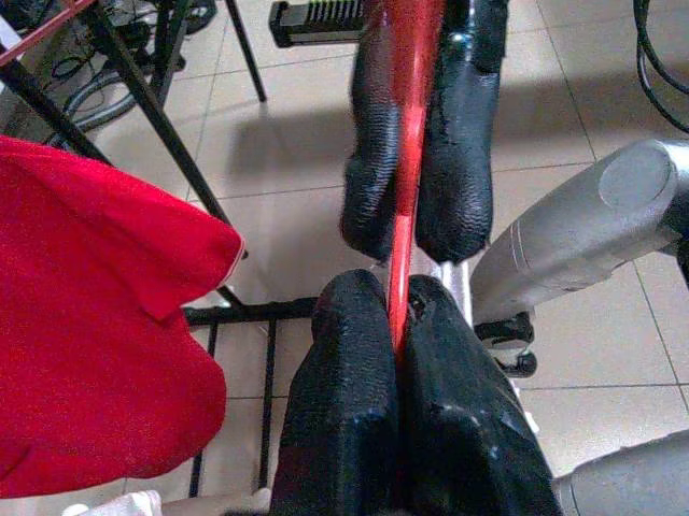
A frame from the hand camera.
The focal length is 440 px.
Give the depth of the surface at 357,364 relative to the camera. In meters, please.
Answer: 0.062
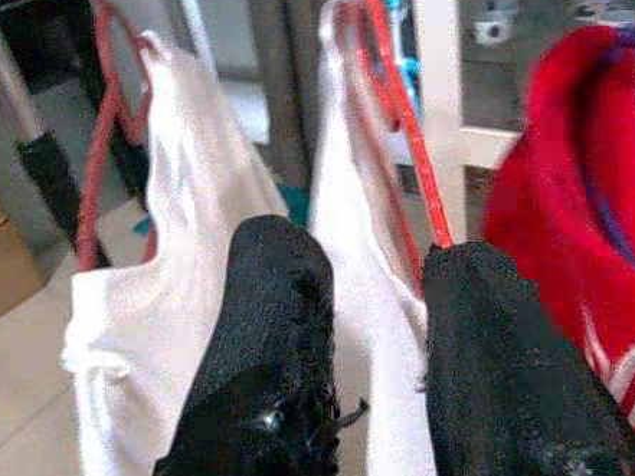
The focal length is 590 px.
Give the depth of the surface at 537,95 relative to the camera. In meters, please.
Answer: 0.199
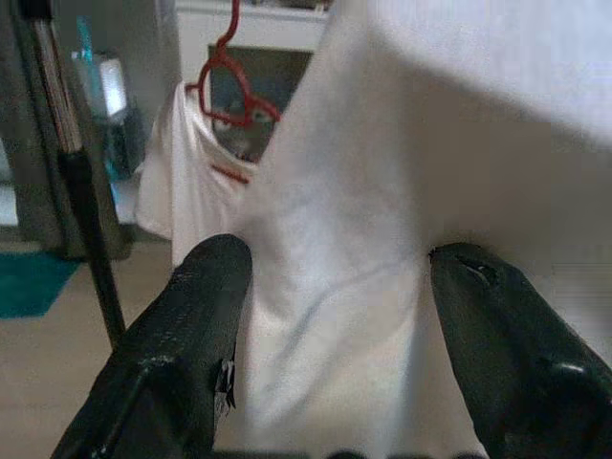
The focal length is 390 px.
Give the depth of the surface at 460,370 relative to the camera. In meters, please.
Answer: 0.081
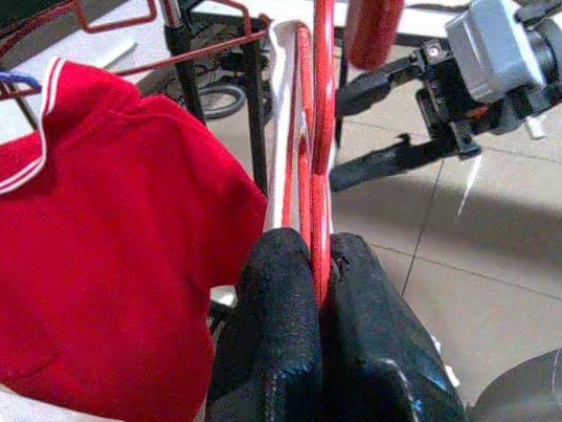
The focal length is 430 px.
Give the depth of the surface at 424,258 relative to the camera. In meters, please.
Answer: 1.113
